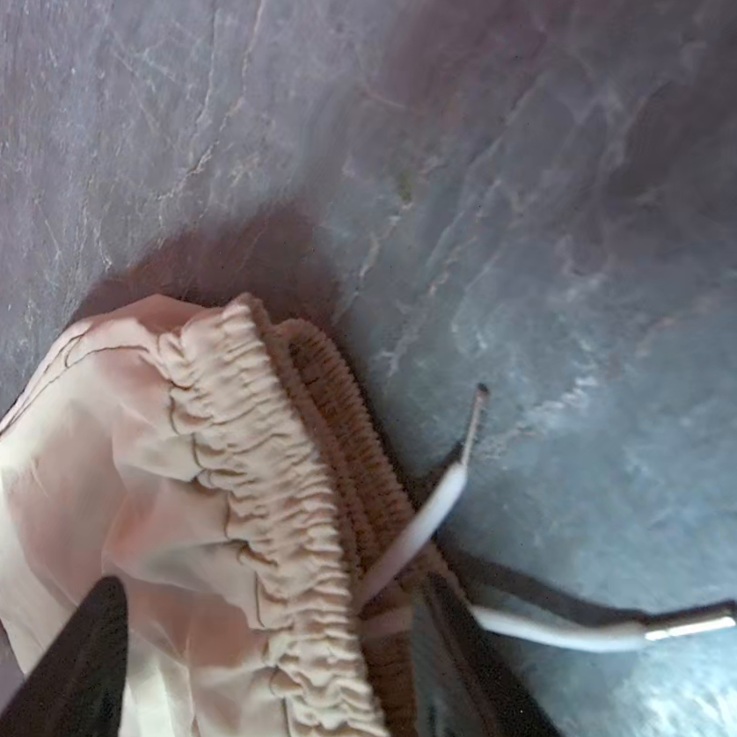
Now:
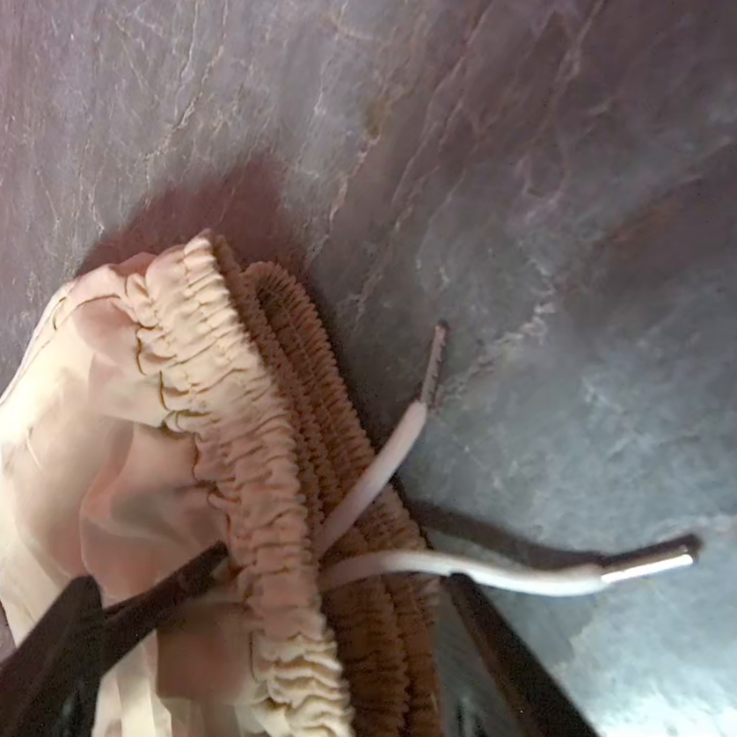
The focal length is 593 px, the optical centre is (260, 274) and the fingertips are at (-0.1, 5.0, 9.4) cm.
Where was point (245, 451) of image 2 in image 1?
[284, 515]
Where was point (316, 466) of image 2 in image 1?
[353, 521]
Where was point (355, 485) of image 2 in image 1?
[394, 541]
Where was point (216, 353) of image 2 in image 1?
[256, 417]
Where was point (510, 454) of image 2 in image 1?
[551, 515]
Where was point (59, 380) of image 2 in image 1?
[68, 414]
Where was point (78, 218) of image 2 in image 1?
[82, 251]
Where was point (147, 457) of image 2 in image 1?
[175, 509]
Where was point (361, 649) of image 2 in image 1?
[400, 697]
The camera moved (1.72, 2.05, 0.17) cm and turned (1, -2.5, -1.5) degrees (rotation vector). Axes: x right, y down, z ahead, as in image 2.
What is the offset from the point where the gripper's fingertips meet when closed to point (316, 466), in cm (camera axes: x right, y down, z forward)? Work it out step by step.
Same point in image 1: (353, 521)
Lens distortion: small
Without the rotation = (353, 521) rotated by (-1, 2.5, 1.5) degrees = (374, 538)
Parallax in y = 538 − 466 = 72 px
Pixels from centre = 538 − 274 = 264 px
Depth = (focal length × move down − pixels from centre × move ahead) / parallax = (593 × 2.05 − 264 × 0.17) / 72 = (1215.65 − 44.88) / 72 = 1170.77 / 72 = 16.3 cm
Right of the camera ≈ 1.5 cm
Down from the camera ≈ 5.0 cm
Offset = (right, down, depth) − fingertips = (1.5, 5.0, 16.3) − (-0.1, 5.0, 9.4) = (1.6, 0.0, 6.9) cm
Would the fingertips close on that exact spot? no
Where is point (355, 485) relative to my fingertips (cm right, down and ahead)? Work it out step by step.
Same point in image 1: (394, 541)
Lens distortion: small
Without the rotation = (394, 541) rotated by (-1, 2.5, 1.5) degrees = (415, 560)
Parallax in y = 560 − 485 = 75 px
Pixels from centre = 560 − 274 = 286 px
Depth = (focal length × move down − pixels from centre × move ahead) / parallax = (593 × 2.05 − 286 × 0.17) / 75 = (1215.65 − 48.62) / 75 = 1167.03 / 75 = 15.6 cm
Right of the camera ≈ 2.5 cm
Down from the camera ≈ 5.2 cm
Offset = (right, down, depth) − fingertips = (2.5, 5.2, 15.6) − (-0.1, 5.0, 9.4) = (2.6, 0.2, 6.2) cm
Would the fingertips close on that exact spot? no
